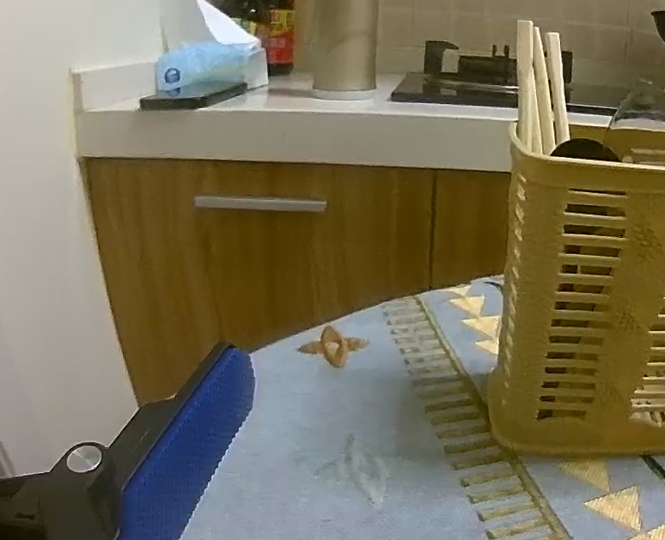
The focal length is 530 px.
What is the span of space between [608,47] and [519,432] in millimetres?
964

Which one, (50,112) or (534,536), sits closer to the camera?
(534,536)

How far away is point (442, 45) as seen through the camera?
0.726 meters

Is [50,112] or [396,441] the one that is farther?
[50,112]

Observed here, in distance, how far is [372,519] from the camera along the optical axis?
20.8cm

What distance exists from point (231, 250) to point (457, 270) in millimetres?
239

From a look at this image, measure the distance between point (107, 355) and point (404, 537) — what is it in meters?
0.531

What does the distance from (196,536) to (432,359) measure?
0.172 m

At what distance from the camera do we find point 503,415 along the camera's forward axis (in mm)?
233

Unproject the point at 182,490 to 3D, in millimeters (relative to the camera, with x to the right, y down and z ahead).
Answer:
(-28, 38, 85)

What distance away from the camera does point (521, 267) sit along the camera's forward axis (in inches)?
7.61

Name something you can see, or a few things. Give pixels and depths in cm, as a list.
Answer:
- patterned blue tablecloth (328,497): 22.2 cm

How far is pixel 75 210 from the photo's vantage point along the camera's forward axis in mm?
548

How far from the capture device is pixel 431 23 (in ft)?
3.108

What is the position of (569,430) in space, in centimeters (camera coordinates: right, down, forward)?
(10.4, 7.7, 21.9)

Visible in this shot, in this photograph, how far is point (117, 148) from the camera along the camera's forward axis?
52.8 cm

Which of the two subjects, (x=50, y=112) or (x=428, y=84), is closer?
(x=50, y=112)

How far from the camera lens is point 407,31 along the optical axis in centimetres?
96.2
